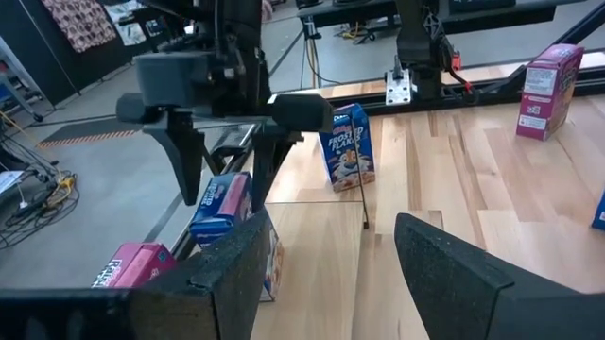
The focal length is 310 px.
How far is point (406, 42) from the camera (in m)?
0.54
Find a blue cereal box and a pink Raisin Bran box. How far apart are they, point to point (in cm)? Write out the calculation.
Blue cereal box: at (341, 157), depth ≈ 45.8 cm
Pink Raisin Bran box: at (553, 67), depth ≈ 41.7 cm
Difference across the image ≈ 31.2 cm
Depth difference = 45.8 - 41.7 = 4.1 cm
Straight-line distance = sqrt(difference across the image^2 + depth difference^2) = sqrt(31.2^2 + 4.1^2) = 31.5 cm
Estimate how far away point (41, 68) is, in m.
4.36
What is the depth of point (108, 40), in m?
5.07
